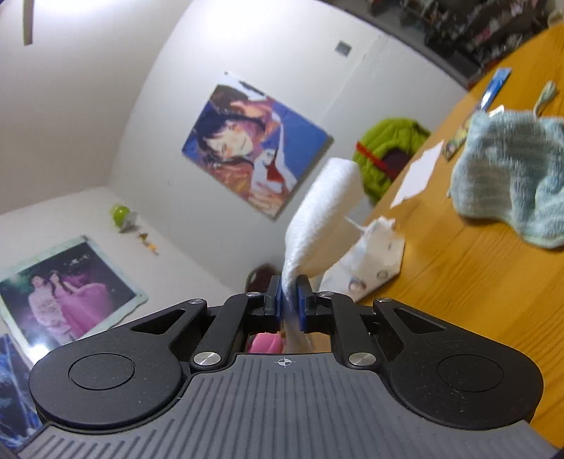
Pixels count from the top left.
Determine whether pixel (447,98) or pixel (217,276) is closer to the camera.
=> Pixel (447,98)
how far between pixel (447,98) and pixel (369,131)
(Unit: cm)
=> About 62 centimetres
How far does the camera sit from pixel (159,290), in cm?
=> About 165 centimetres
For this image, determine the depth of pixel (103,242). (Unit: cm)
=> About 161 centimetres
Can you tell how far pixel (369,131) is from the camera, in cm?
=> About 140 centimetres
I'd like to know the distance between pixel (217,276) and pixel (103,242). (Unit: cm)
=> About 98 centimetres
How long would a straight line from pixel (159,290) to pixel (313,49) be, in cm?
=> About 195 centimetres
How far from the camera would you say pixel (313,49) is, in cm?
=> About 146 centimetres
